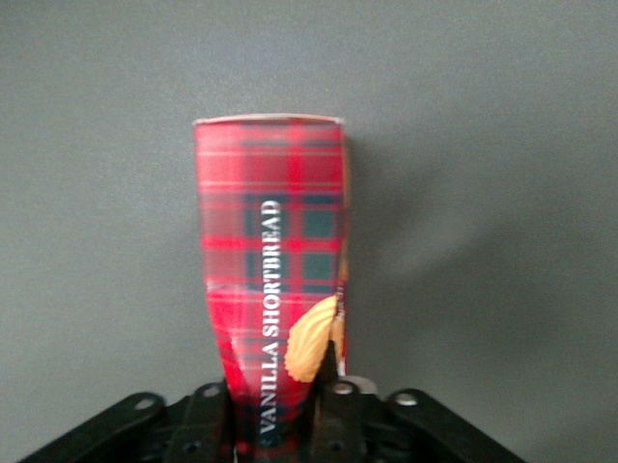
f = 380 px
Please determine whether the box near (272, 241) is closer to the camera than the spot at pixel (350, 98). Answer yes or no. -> Yes.
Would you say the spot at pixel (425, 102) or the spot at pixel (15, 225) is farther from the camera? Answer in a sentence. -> When the spot at pixel (425, 102) and the spot at pixel (15, 225) are compared by camera distance, the farther is the spot at pixel (15, 225).
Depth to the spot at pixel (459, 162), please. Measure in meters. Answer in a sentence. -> In camera coordinates, the spot at pixel (459, 162) has a depth of 0.19 meters.
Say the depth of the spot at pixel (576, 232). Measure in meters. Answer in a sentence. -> In camera coordinates, the spot at pixel (576, 232) has a depth of 0.20 meters.
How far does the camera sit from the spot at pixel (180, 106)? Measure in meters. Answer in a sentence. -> The spot at pixel (180, 106) appears at a camera distance of 0.20 meters.
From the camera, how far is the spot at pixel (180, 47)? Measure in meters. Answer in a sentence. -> The spot at pixel (180, 47) is at a depth of 0.19 meters.
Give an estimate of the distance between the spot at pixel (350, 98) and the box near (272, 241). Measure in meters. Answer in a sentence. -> A straight line from the spot at pixel (350, 98) to the box near (272, 241) would be 0.11 meters long.
